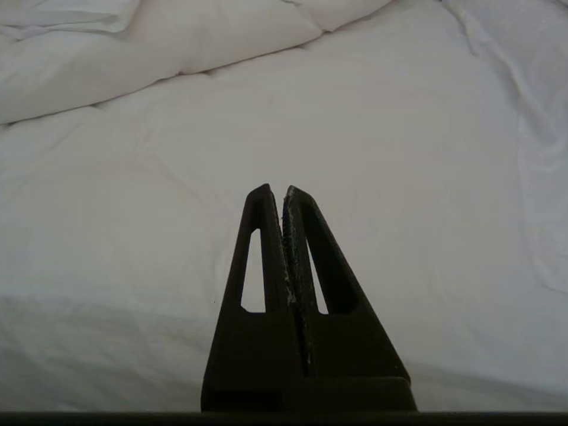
**Question:** depth from camera for the surface at x=336, y=38
**Answer:** 29.3 in

**Question:** Need depth of the surface at x=560, y=90 from the camera.
**Answer:** 19.9 in

**Question:** Camera-wise, the surface at x=471, y=232 or the surface at x=499, y=400, which is closer?
**Answer:** The surface at x=499, y=400

**Question:** Tell me the distance from the viewpoint to the surface at x=399, y=104.
**Answer:** 22.2 in

